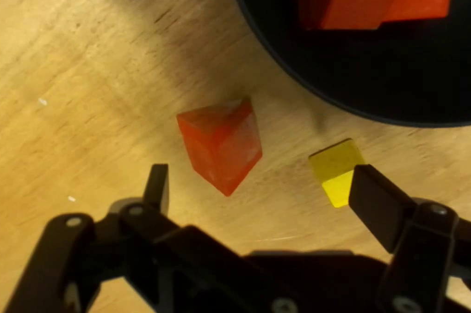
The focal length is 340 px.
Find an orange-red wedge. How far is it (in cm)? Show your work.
Pixel: (223, 149)
Endpoints: (213, 105), (234, 190)
Apparent span = sqrt((234 - 213)^2 + (190 - 105)^2) = 88 px
Actual span ≈ 5.0 cm
Depth = focal length * actual span / apparent span = 340 * 5.0 / 88 = 19.3 cm
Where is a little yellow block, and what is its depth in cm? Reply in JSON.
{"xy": [335, 170], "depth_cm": 20.0}
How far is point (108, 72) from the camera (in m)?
0.199
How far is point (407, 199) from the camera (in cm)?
12.7
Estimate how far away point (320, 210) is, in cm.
23.2
